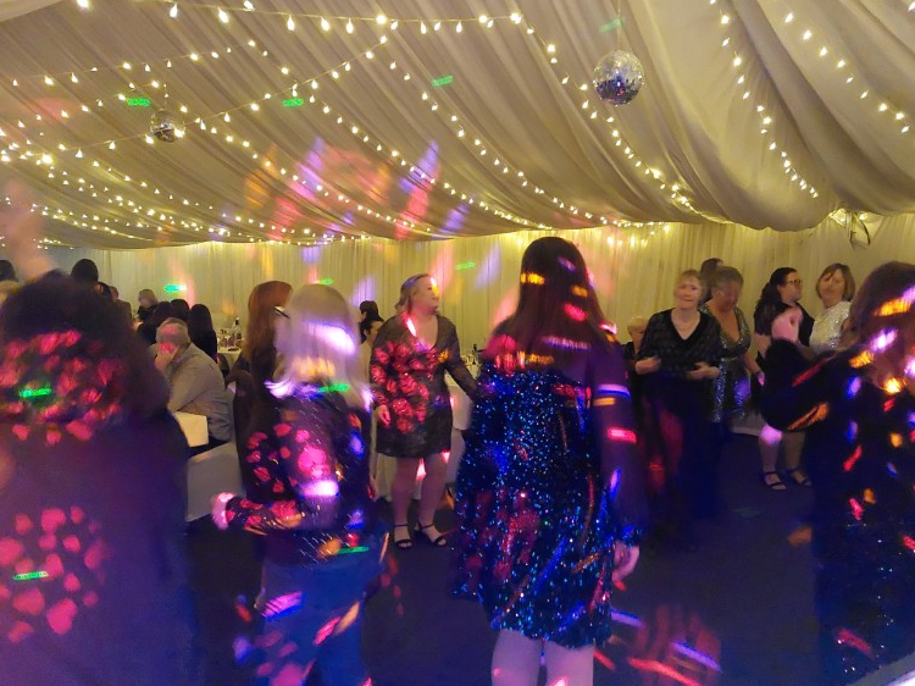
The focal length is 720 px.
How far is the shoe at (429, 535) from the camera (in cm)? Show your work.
Opposite edges: (418, 525), (447, 544)
True size parallel to the image plane ≈ 21.0 cm
Size in pixels = √((447 − 418)² + (544 − 525)²) = 35 px
Distance from the camera = focal length × true size ÷ size in pixels = 720 × 21.0 ÷ 35 = 432.0 cm
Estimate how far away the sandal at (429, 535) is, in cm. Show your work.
Opposite edges: (418, 525), (446, 545)
True size parallel to the image plane ≈ 20.9 cm
Size in pixels = √((446 − 418)² + (545 − 525)²) = 34 px
Distance from the camera = focal length × true size ÷ size in pixels = 720 × 20.9 ÷ 34 = 442.6 cm
